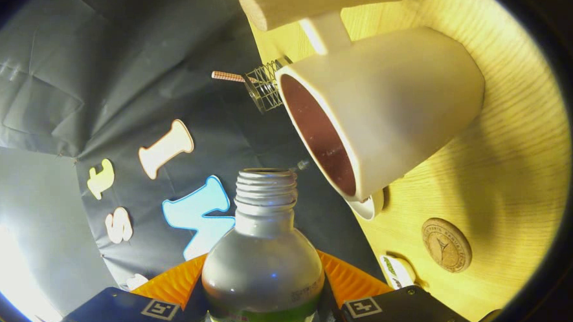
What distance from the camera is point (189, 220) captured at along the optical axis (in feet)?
2.153

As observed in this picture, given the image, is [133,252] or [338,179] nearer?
[338,179]

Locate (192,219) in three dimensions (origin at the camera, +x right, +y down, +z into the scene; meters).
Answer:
(-0.320, 0.232, 0.655)

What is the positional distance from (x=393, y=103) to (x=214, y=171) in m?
0.685

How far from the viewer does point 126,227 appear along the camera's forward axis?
70.6 centimetres

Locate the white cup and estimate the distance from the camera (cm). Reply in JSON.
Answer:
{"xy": [379, 112], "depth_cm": 5.8}

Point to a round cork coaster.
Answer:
(445,244)

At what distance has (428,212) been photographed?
192 millimetres

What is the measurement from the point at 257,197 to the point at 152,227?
828 mm

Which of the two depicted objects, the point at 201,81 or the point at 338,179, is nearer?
the point at 338,179

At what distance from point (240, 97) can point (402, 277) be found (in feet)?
2.519

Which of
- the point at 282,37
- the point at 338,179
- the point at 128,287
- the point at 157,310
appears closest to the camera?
the point at 157,310

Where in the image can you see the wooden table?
(516, 140)

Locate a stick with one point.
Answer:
[228, 76]

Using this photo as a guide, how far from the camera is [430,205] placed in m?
0.183

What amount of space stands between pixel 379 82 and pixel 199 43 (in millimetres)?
839

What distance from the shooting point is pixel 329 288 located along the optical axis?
0.289 ft

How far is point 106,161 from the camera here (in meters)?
0.801

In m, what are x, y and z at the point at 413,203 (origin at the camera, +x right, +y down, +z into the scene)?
(0.157, 0.058, 0.222)

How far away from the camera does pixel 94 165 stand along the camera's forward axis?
0.816 metres

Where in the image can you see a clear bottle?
[262, 269]

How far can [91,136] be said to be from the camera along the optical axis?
0.785 m
